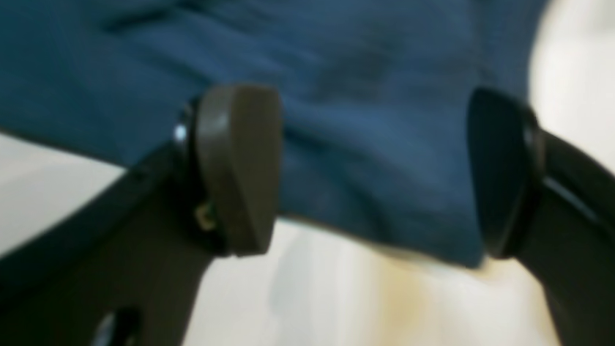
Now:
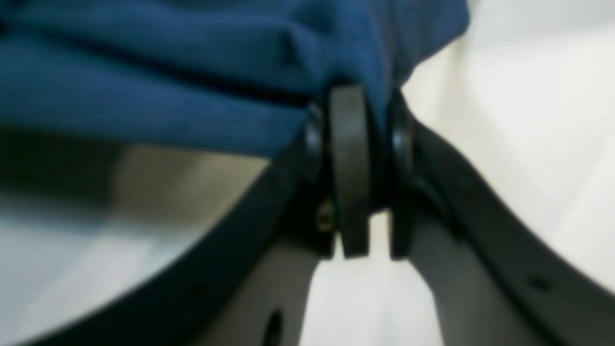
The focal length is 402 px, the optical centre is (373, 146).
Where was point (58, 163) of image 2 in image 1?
hidden
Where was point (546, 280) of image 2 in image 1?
on the gripper
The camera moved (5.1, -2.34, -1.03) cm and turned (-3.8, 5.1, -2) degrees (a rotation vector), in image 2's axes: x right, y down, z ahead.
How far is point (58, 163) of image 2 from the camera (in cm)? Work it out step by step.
In image 1: hidden, so can't triangulate
Estimated depth ≈ 16.8 cm
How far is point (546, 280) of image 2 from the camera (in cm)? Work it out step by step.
In image 1: it moves with the camera, so can't triangulate
Estimated depth ≈ 5.8 cm
